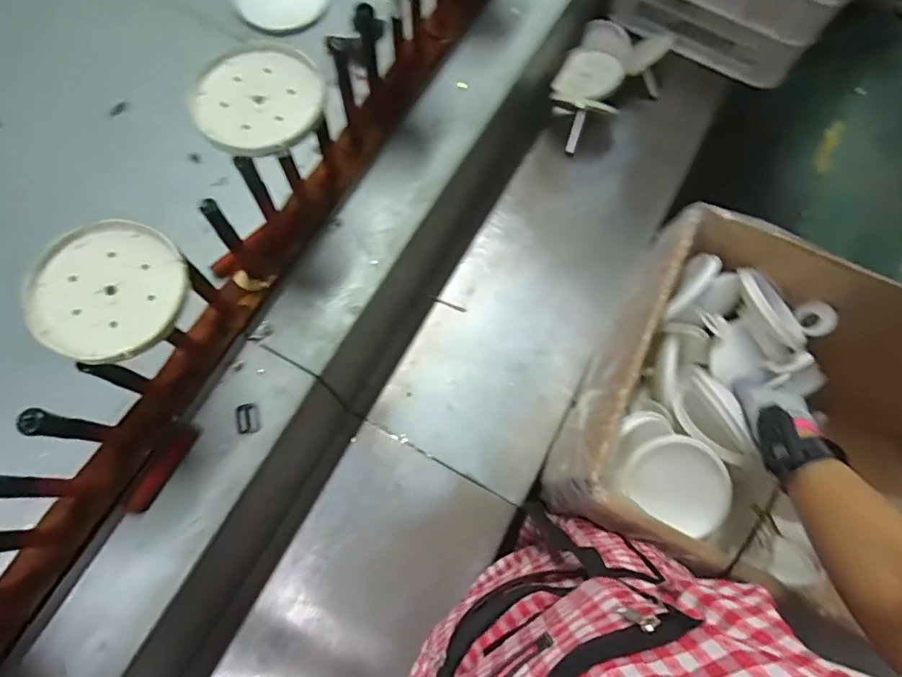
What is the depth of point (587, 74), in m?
0.826
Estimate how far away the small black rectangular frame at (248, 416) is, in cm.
55.5
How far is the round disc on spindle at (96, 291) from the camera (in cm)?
39.9
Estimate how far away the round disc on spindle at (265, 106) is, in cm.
45.3
